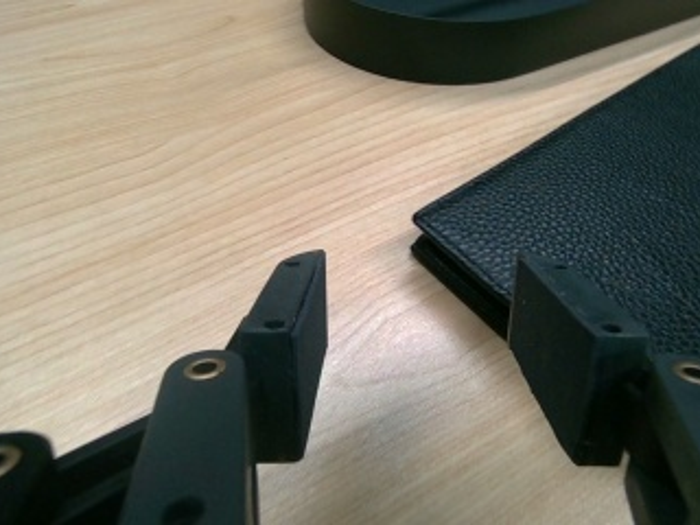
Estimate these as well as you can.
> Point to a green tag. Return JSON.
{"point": null}
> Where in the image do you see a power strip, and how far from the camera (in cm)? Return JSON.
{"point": null, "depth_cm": null}
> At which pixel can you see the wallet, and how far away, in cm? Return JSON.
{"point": [663, 197], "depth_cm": 15.8}
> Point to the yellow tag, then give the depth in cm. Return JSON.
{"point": null, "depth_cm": null}
